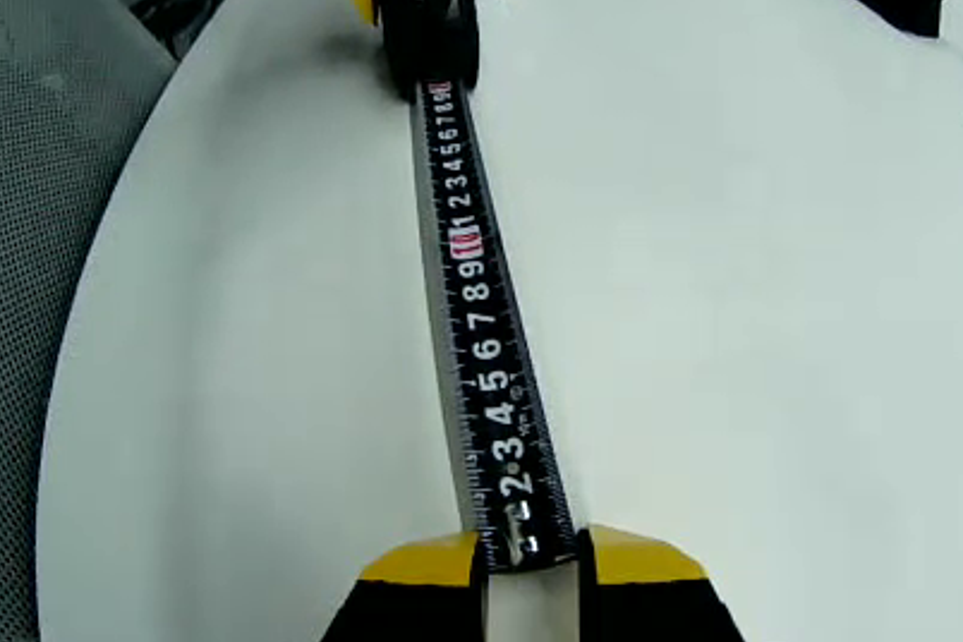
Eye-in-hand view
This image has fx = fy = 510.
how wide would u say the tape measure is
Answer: 25 mm
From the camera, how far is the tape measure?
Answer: 134 mm
